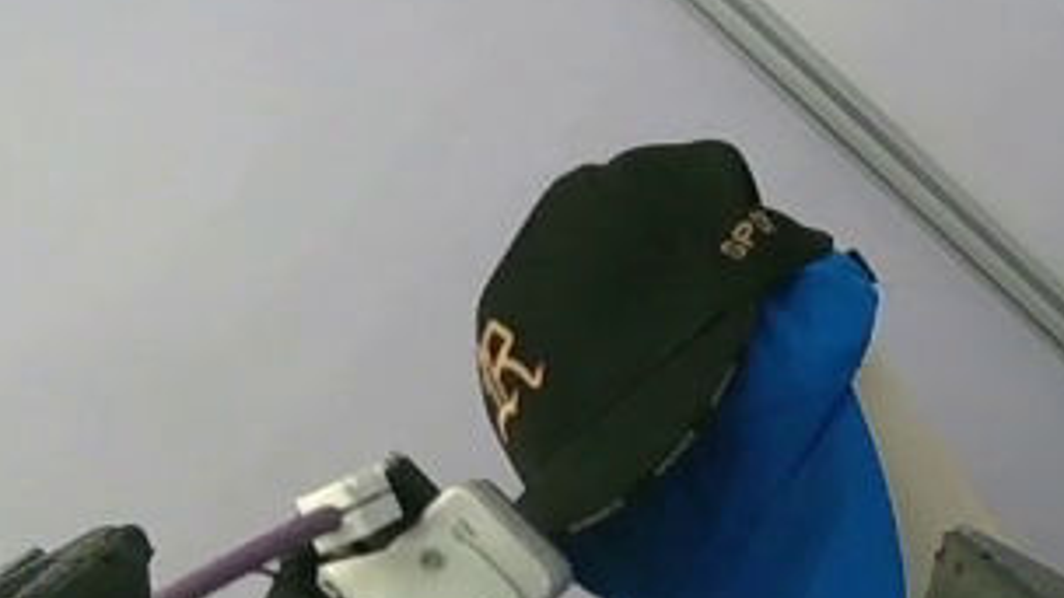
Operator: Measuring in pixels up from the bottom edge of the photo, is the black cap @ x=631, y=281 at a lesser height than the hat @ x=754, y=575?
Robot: no
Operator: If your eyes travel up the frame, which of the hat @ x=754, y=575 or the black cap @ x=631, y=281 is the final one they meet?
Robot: the black cap
